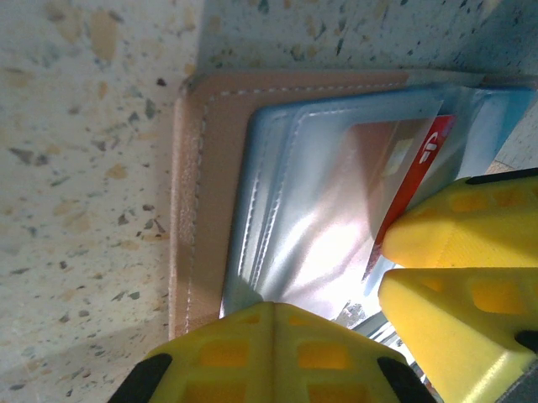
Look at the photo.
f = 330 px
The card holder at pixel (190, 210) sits 4.8 cm from the gripper's fingertips.
